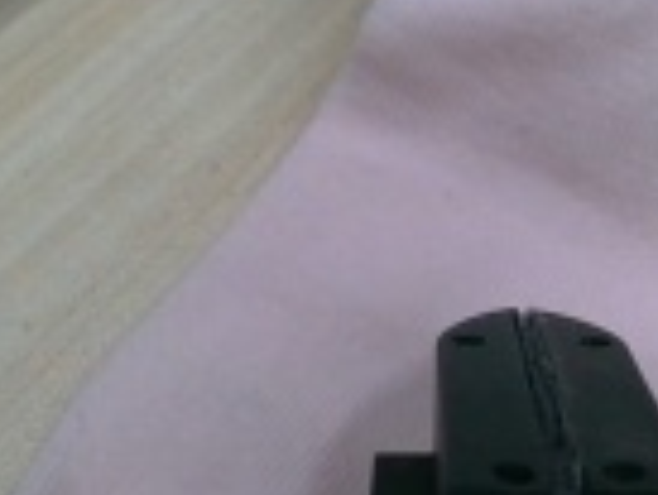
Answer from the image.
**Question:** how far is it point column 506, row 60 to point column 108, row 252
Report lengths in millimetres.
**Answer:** About 52 mm

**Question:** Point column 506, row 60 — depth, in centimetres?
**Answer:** About 12.2 cm

